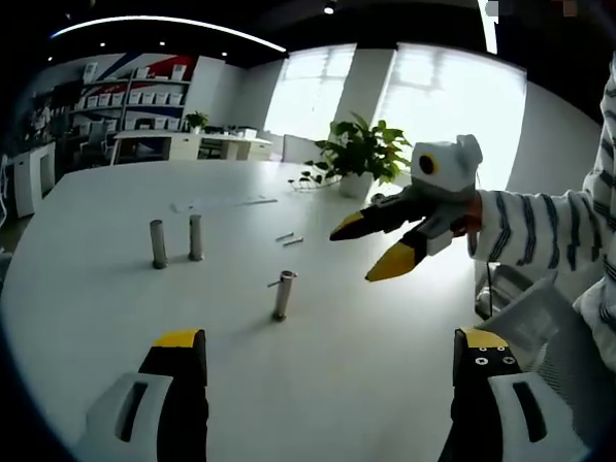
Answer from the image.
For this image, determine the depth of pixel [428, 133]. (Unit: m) roughly 2.035 m
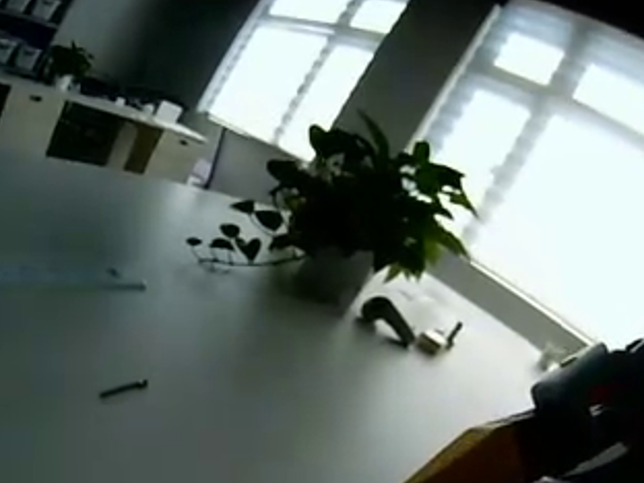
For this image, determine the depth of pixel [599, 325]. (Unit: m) roughly 1.941 m
